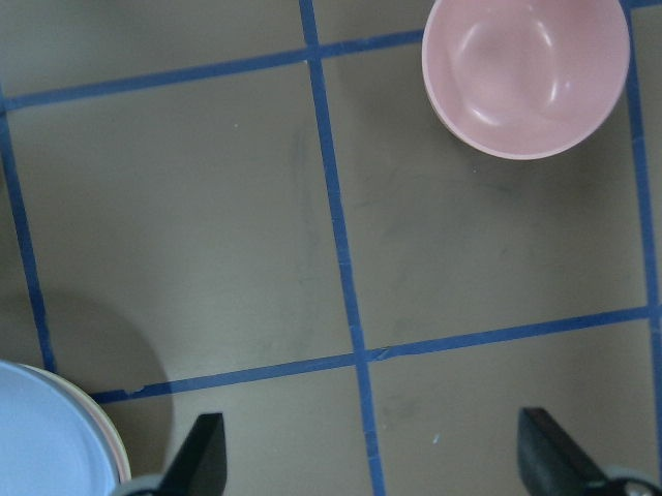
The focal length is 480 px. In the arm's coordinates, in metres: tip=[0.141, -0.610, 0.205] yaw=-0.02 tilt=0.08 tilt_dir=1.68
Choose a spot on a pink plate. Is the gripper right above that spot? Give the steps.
Pink plate: at (524, 74)
Where the gripper would land: (352, 318)
Offset right in the image ≈ 0.132 m
Offset up in the image ≈ 0.185 m
Image right, in the arm's axes = (cos(yaw), sin(yaw)) = (cos(-0.02), sin(-0.02)) = (1.000, -0.020)
Image up, in the arm's axes = (-sin(yaw), cos(yaw)) = (0.020, 1.000)
Move = offset right × image right + offset up × image up = 0.132 × (1.000, -0.020) + 0.185 × (0.020, 1.000) = (0.136, 0.182) m
New position = tip + move = (0.141, -0.610) + (0.136, 0.182) = (0.277, -0.428) m
Distance to move = √(0.136² + 0.182²) = 0.227 m
Lined up (within 0.02 m)? 0.227 ≥ 0.02, so no
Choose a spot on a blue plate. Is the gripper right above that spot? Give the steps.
Blue plate: at (56, 454)
Where the gripper would land: (352, 318)
Offset right in the image ≈ -0.238 m
Offset up in the image ≈ -0.103 m
Image right, in the arm's axes = (cos(yaw), sin(yaw)) = (cos(-0.02), sin(-0.02)) = (1.000, -0.020)
Image up, in the arm's axes = (-sin(yaw), cos(yaw)) = (0.020, 1.000)
Move = offset right × image right + offset up × image up = -0.238 × (1.000, -0.020) + (-0.103) × (0.020, 1.000) = (-0.240, -0.098) m
New position = tip + move = (0.141, -0.610) + (-0.240, -0.098) = (-0.099, -0.708) m
Distance to move = √((-0.240)² + (-0.098)²) = 0.259 m
Lined up (within 0.02 m)? 0.259 ≥ 0.02, so no
